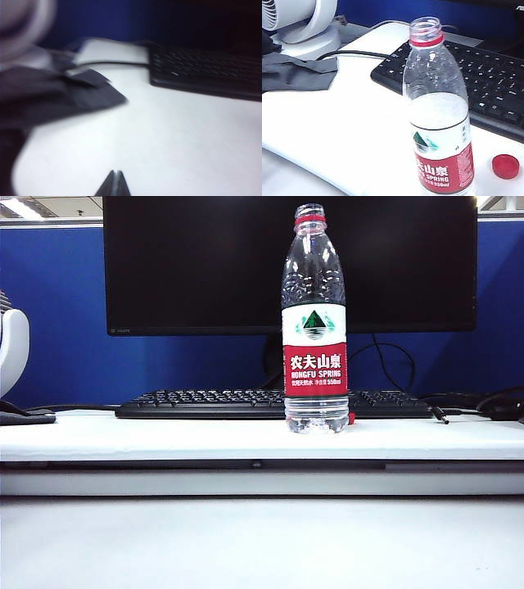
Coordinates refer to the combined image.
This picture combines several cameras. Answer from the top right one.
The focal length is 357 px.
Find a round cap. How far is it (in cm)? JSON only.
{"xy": [507, 166], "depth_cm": 44.3}
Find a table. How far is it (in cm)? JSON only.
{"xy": [330, 131], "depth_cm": 56.5}
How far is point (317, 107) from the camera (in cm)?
62.4
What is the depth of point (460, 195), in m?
0.391
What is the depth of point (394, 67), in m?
0.664
